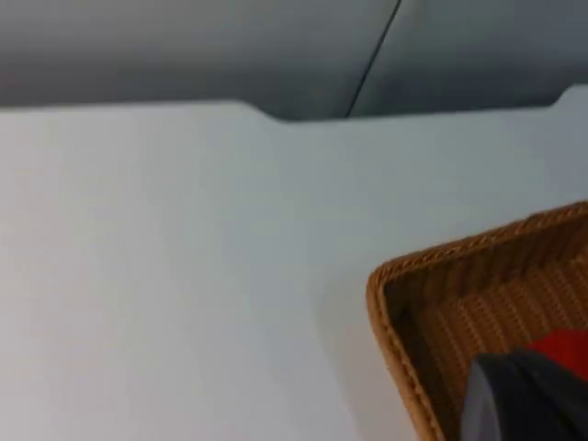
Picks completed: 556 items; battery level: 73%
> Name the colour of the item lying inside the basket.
The item in the basket is red.
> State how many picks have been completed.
556 items have been picked.
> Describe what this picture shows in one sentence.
A brown woven basket with something red inside sits on a pale, plain surface in front of a grey background, with a dark object at the lower right edge.
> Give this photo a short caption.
Brown basket on a pale tabletop
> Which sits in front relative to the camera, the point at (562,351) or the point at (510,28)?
The point at (562,351) is in front.
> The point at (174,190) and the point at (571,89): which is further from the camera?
The point at (571,89) is further.
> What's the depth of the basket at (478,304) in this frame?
The depth is 51.6cm.
